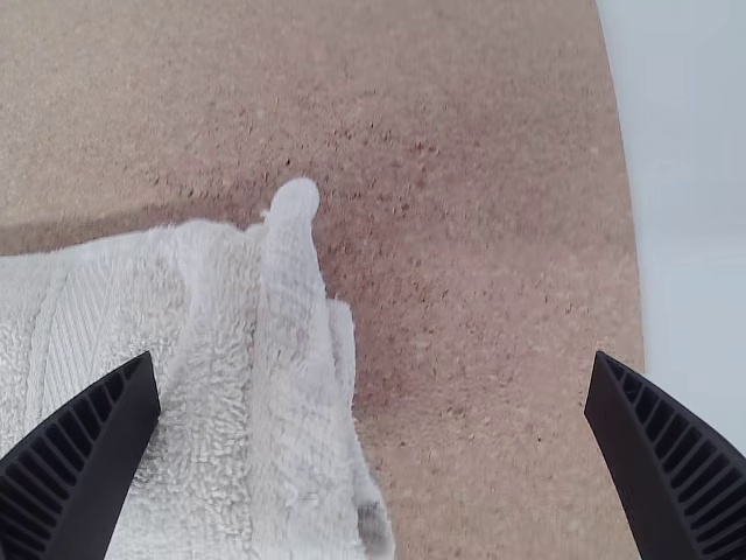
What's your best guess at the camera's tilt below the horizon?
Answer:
roughly 79°
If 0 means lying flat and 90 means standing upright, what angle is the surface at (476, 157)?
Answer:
roughly 0°
